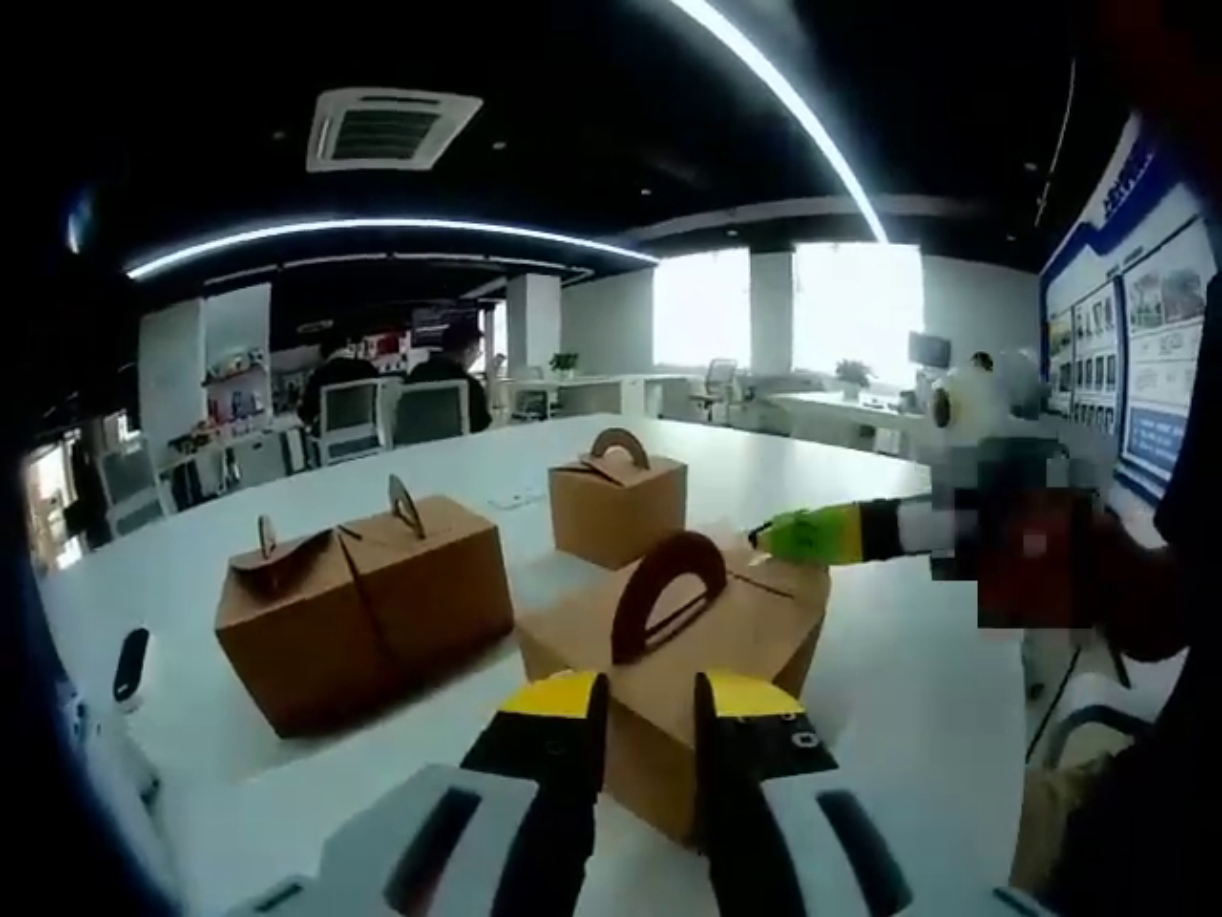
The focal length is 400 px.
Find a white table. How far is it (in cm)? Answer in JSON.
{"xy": [919, 705], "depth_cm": 17.8}
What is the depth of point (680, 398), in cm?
467.3
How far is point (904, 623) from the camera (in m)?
0.259
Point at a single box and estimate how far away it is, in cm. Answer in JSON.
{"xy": [617, 501], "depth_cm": 33.5}
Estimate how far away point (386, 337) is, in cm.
454.1
